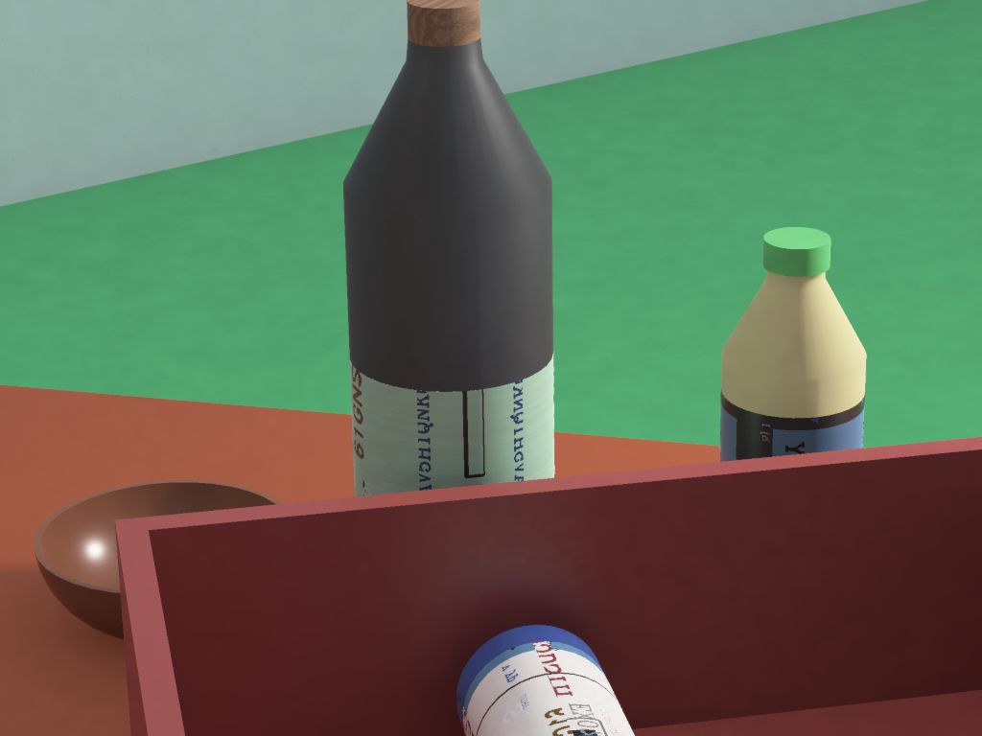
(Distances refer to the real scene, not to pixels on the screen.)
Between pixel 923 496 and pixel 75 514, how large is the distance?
0.408 meters

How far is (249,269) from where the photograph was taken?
3.589 m

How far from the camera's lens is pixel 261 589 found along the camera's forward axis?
1.106 meters

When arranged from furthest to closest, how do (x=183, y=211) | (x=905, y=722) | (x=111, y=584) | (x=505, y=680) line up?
(x=183, y=211) → (x=111, y=584) → (x=905, y=722) → (x=505, y=680)

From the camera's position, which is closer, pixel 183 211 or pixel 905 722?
pixel 905 722

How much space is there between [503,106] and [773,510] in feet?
0.670

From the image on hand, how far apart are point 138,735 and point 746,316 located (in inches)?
13.89

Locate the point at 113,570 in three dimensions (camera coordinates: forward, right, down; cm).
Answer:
(129.7, -18.1, 9.7)

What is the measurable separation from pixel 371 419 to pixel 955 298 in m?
2.394

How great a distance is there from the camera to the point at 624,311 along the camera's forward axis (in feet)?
11.231

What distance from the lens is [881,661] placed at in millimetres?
1177

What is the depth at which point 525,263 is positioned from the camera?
1117 mm

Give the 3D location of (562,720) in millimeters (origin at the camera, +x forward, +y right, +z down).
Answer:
(1048, 28, 137)

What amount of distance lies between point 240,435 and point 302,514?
0.380m

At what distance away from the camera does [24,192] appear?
3864 mm

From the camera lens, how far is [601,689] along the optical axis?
108.4 centimetres

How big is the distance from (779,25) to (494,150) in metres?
3.600

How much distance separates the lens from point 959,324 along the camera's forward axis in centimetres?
336.5

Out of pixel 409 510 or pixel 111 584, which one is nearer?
pixel 409 510

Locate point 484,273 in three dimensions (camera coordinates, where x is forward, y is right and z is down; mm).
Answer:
(1107, -3, -39)

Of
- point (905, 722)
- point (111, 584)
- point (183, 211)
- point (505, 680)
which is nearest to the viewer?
point (505, 680)

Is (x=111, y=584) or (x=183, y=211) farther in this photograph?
(x=183, y=211)

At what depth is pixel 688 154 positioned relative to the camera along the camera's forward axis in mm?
4020
